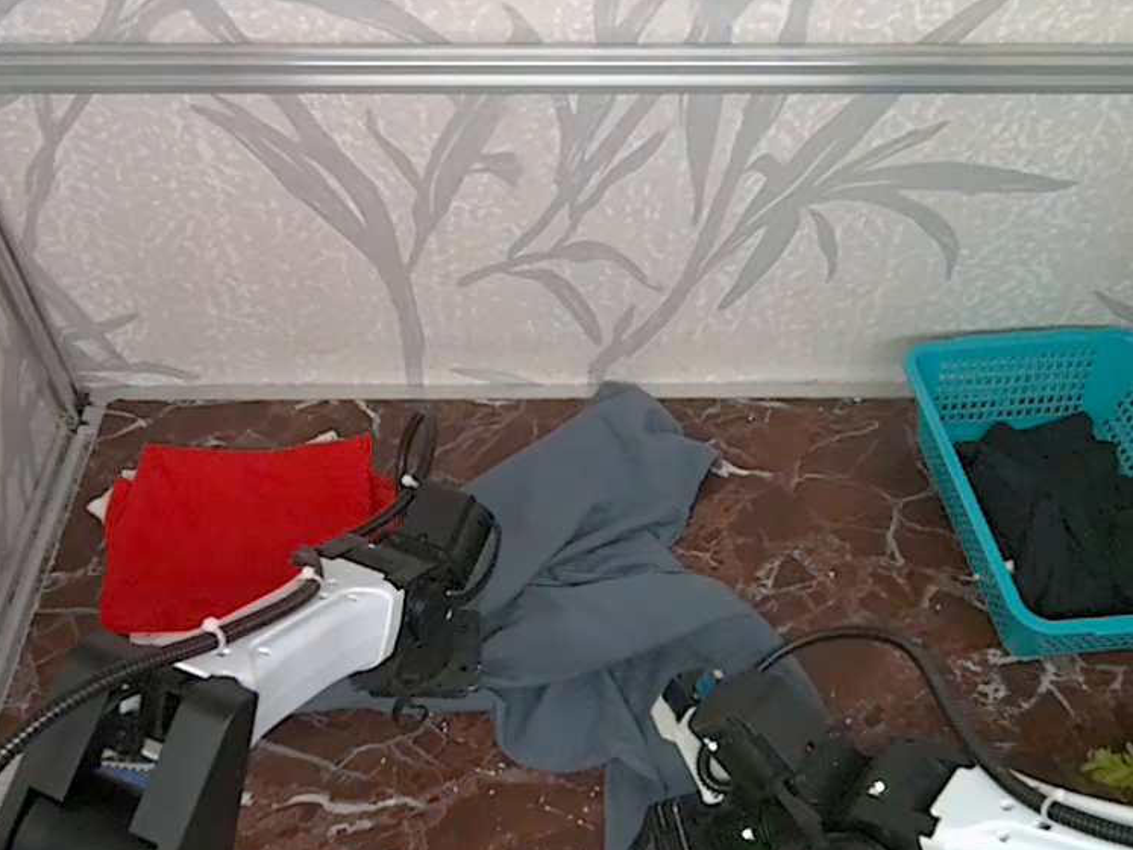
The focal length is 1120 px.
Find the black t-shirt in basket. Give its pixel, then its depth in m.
(1076, 535), 1.051 m
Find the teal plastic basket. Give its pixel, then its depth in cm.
(1094, 503), 110.8 cm
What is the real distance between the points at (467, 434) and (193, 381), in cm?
33.4
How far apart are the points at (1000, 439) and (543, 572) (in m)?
0.51
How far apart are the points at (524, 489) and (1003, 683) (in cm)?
49.1
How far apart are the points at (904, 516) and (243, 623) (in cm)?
75.2
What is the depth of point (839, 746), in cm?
66.9
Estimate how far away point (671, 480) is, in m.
1.14
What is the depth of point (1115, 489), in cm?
112.4
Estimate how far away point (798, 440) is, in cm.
121.0
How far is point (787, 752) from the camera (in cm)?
65.6
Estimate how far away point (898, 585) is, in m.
1.08
